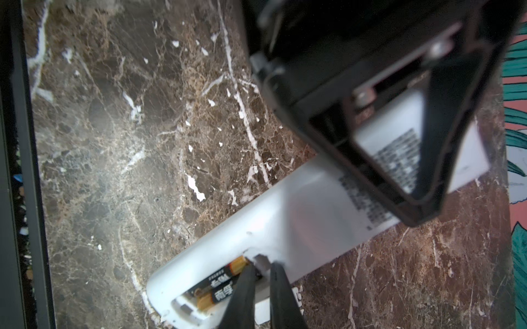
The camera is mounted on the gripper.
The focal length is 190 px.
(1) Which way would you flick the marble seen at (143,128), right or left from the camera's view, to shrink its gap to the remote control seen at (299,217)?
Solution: right
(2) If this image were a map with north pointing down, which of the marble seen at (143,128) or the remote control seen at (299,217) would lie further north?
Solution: the remote control
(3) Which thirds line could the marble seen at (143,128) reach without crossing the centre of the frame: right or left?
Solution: left
